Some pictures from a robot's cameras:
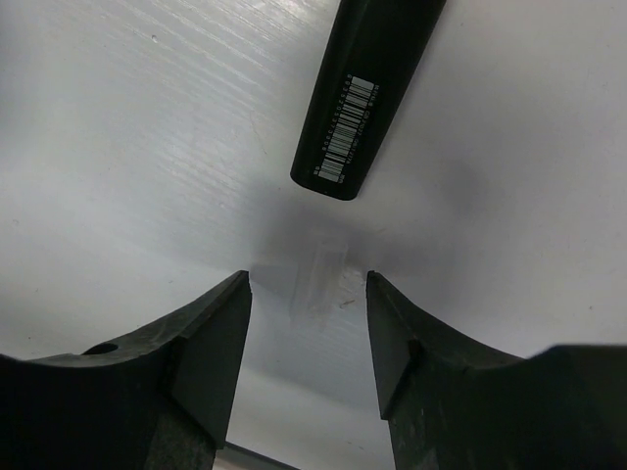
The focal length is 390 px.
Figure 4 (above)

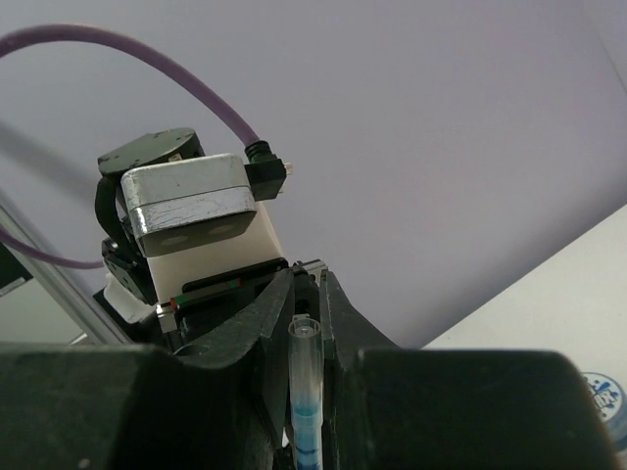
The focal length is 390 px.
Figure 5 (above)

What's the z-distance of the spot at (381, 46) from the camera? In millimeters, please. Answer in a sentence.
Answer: The spot at (381, 46) sits 650mm from the camera.
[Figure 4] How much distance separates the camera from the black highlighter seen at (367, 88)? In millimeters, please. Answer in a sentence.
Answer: Along the camera's viewing axis, the black highlighter seen at (367, 88) is 111mm out.
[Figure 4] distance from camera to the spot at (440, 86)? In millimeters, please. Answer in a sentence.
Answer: The spot at (440, 86) is at a depth of 121mm.
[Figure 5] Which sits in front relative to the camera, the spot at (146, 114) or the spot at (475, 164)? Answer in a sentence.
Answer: For the spot at (146, 114) versus the spot at (475, 164), closer to the camera is the spot at (146, 114).
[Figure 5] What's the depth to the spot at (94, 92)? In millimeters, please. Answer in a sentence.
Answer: The spot at (94, 92) lies at roughly 584mm from the camera.
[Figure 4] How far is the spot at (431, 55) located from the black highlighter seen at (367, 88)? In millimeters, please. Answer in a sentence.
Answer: The distance of the spot at (431, 55) from the black highlighter seen at (367, 88) is about 25mm.
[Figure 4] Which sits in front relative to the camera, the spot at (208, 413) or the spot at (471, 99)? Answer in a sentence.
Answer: The nearer to the camera, of the spot at (208, 413) and the spot at (471, 99), is the spot at (208, 413).
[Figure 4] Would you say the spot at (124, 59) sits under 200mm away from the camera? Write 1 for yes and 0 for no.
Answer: 1
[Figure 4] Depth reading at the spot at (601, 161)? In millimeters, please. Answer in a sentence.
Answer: From where the picture was taken, the spot at (601, 161) is about 130mm away.
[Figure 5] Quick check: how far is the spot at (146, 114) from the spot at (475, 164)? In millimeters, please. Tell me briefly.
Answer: Straight-line distance, the spot at (146, 114) to the spot at (475, 164): 571mm.
